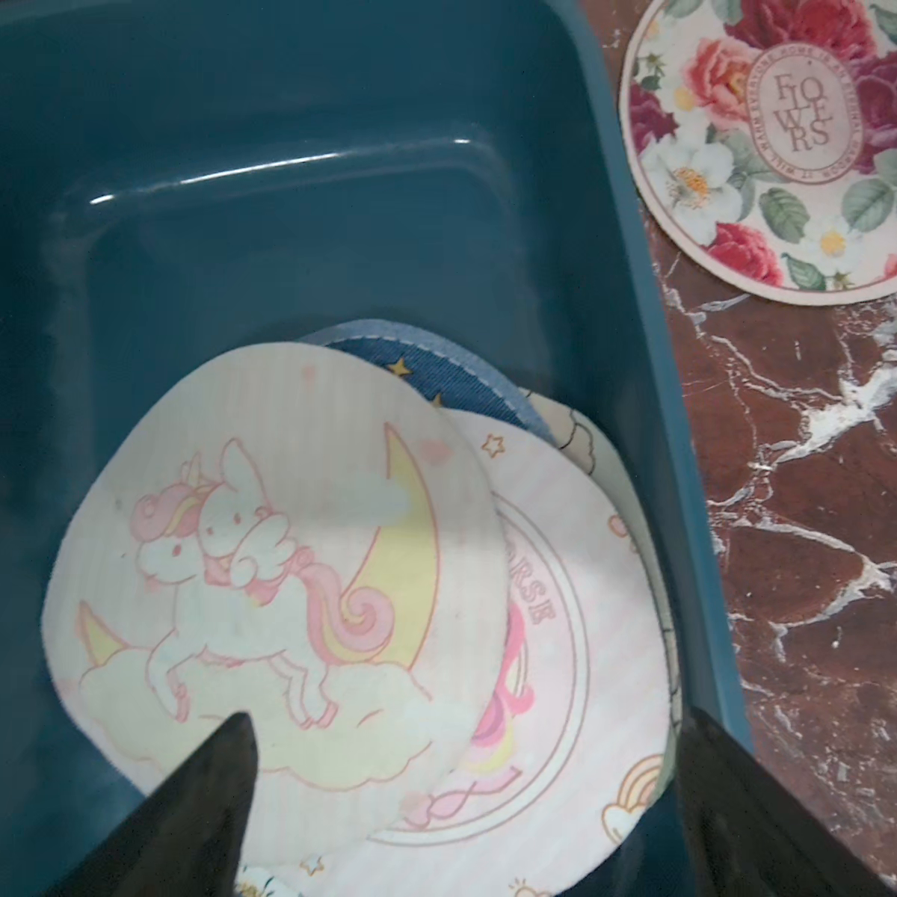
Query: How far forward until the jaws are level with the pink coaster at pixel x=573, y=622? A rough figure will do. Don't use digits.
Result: seventy-three millimetres
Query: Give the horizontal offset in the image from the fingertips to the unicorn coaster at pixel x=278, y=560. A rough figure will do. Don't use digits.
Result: left seventy millimetres
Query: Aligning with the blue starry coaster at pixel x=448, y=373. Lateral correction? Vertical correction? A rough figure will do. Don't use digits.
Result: left six millimetres, then up twenty millimetres
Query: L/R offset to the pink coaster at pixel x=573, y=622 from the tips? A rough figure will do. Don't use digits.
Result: right thirty-nine millimetres
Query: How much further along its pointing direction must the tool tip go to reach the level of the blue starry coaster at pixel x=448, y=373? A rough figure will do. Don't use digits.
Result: one hundred thirty-four millimetres
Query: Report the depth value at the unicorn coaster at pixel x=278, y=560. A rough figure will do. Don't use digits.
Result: one hundred ninety millimetres
